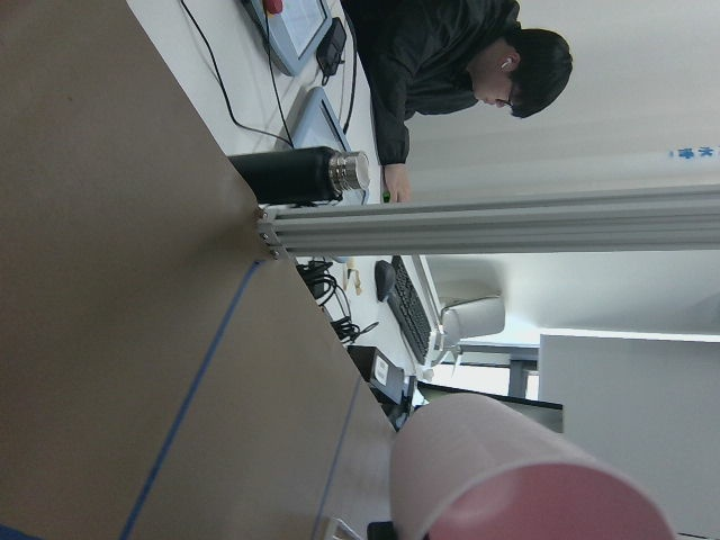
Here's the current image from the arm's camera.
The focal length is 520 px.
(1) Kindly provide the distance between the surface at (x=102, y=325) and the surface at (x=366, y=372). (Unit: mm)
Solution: 736 mm.
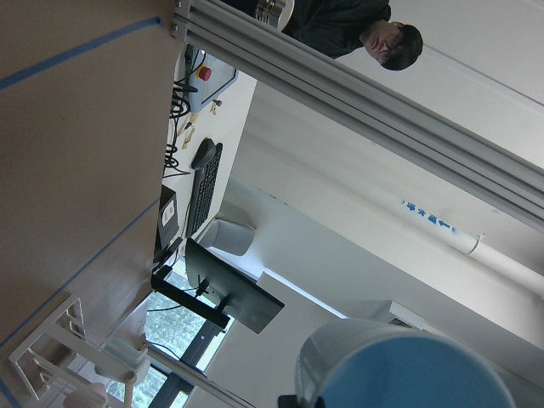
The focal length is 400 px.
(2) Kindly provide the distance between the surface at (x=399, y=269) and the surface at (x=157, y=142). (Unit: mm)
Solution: 2024 mm.
